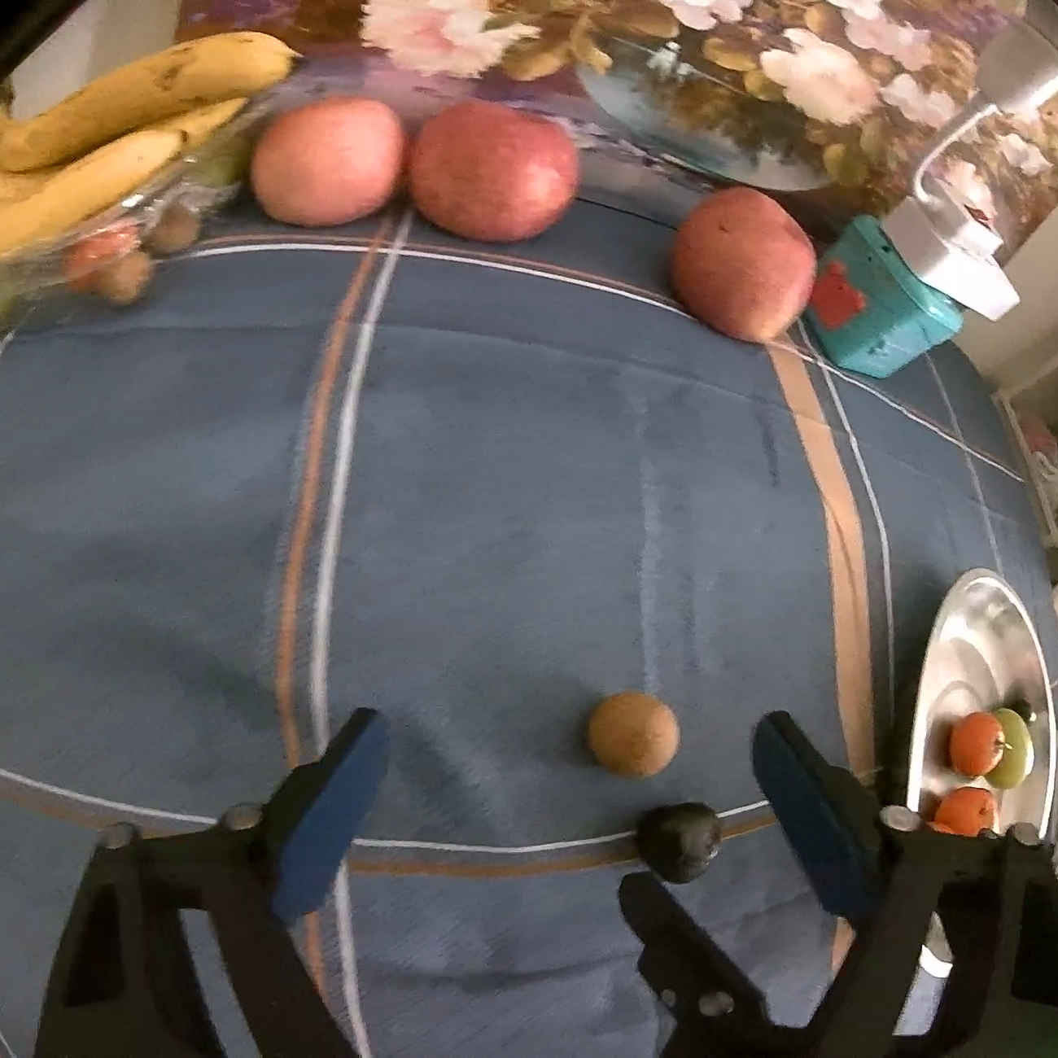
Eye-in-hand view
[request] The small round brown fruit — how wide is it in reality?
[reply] about 2.6 centimetres
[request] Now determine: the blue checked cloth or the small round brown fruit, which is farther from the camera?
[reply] the blue checked cloth
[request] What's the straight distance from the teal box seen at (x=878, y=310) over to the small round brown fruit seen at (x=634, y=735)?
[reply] about 25.9 centimetres
